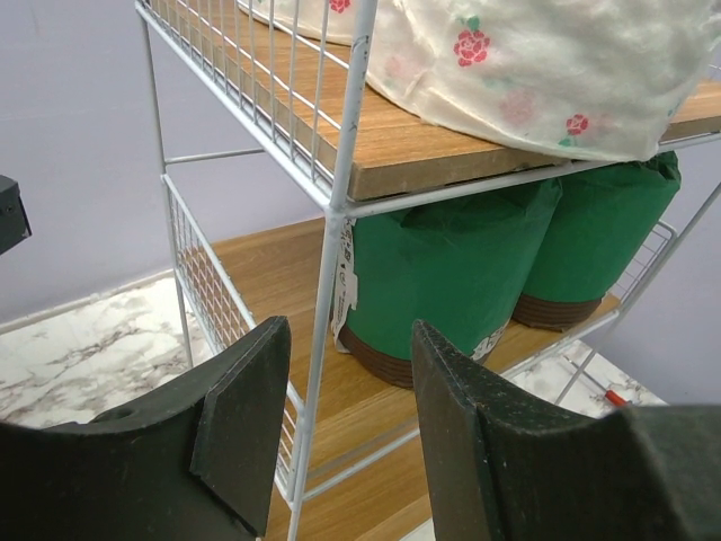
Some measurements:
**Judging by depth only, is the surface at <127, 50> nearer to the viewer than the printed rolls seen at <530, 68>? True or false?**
false

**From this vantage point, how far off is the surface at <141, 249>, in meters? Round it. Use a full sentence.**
The estimated depth of the surface at <141, 249> from the camera is 0.61 m.

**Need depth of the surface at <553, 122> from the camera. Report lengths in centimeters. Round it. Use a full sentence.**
The surface at <553, 122> sits 11 cm from the camera.

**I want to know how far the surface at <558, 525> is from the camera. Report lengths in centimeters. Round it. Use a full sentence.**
The distance between the lens and the surface at <558, 525> is 5 cm.

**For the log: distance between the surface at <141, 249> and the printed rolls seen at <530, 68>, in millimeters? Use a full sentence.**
The actual distance between the surface at <141, 249> and the printed rolls seen at <530, 68> is close to 616 mm.

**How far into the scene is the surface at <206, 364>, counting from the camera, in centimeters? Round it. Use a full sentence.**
In camera coordinates, the surface at <206, 364> has a depth of 10 cm.

